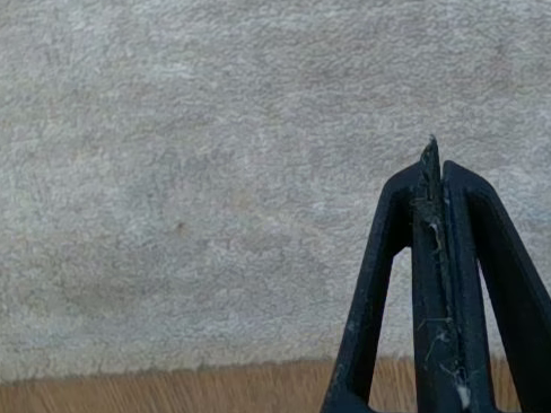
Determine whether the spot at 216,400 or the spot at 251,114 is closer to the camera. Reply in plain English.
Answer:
Out of the spot at 216,400 and the spot at 251,114, closest to the camera is the spot at 251,114.
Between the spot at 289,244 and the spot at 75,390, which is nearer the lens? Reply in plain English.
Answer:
Comparing the spot at 75,390 and the spot at 289,244, the smaller distance from the camera belongs to the spot at 289,244.
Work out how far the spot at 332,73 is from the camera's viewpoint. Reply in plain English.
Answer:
Looking through the camera, the spot at 332,73 is about 45.3 cm away.
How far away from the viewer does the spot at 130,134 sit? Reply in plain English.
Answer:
The spot at 130,134 lies at roughly 49.1 cm from the camera.
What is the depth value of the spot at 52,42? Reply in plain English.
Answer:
The camera depth at the spot at 52,42 is 48.1 cm.
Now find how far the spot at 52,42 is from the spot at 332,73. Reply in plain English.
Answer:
Going straight from the spot at 332,73 to the spot at 52,42 covers 17.7 cm.
